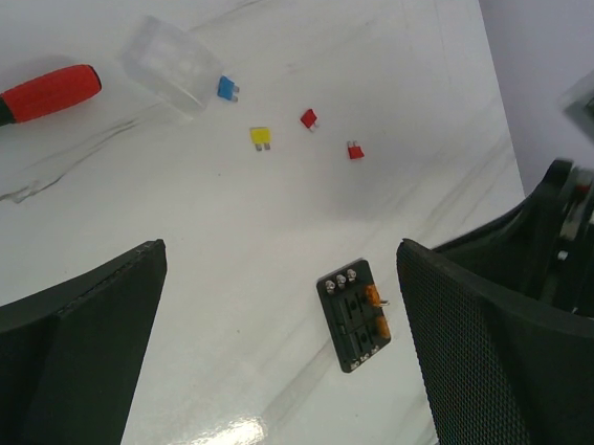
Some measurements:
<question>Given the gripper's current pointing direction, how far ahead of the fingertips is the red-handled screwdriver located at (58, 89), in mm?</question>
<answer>126 mm</answer>
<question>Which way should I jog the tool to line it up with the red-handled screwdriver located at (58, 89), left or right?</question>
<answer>Left</answer>
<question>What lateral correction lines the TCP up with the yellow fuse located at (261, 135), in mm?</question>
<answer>11 mm to the left</answer>
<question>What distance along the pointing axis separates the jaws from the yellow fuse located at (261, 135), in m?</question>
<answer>0.191 m</answer>
